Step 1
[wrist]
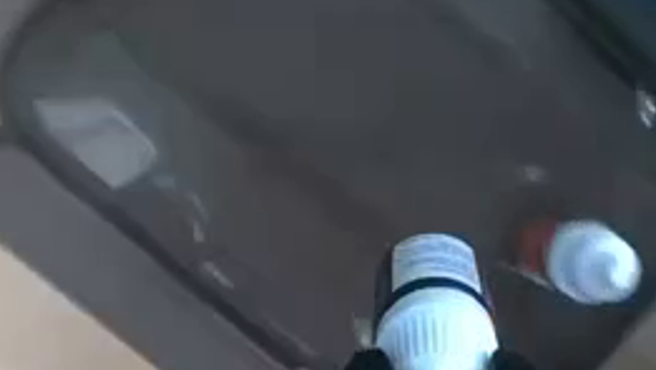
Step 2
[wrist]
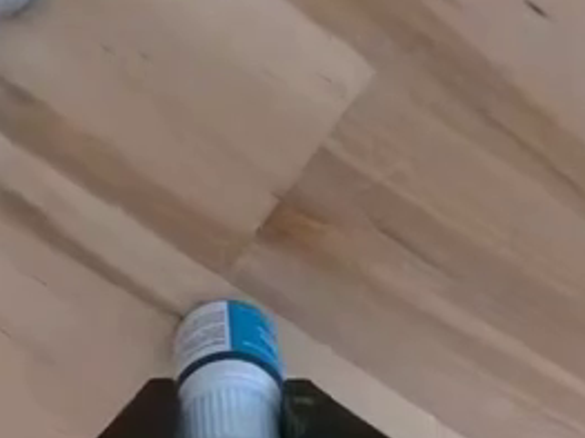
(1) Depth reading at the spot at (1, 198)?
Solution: 12.1 cm
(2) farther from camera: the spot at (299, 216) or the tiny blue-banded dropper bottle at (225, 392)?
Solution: The spot at (299, 216)
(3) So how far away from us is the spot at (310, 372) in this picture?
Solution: 13.2 cm
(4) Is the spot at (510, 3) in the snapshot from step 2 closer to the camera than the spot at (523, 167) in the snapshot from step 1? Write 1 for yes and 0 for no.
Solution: 1
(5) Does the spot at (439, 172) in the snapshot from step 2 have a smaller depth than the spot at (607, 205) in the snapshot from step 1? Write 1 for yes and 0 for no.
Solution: 1
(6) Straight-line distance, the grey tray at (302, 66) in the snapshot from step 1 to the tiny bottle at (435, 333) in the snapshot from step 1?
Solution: 11.7 cm
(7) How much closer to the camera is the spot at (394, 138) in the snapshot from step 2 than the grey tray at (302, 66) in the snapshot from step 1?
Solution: 9.2 cm
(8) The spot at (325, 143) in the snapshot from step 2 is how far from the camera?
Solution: 12.0 cm
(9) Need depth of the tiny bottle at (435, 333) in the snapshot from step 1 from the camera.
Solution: 10.7 cm
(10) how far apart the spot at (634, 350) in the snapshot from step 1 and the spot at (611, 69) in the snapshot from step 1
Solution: 7.8 cm
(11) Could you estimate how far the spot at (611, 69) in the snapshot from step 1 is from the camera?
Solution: 21.7 cm
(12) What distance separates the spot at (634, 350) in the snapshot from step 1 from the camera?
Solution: 22.0 cm
